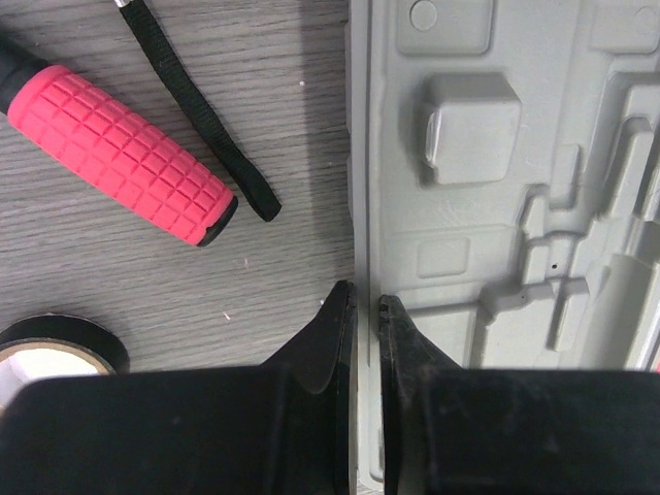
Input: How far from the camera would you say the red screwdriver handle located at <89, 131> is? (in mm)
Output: Close to 106 mm.
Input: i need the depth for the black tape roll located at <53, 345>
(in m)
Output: Depth: 0.14 m.
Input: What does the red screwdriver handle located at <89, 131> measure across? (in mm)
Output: About 21 mm, judging by the image.
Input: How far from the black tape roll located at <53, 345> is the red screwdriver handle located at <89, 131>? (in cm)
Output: 7 cm or so.
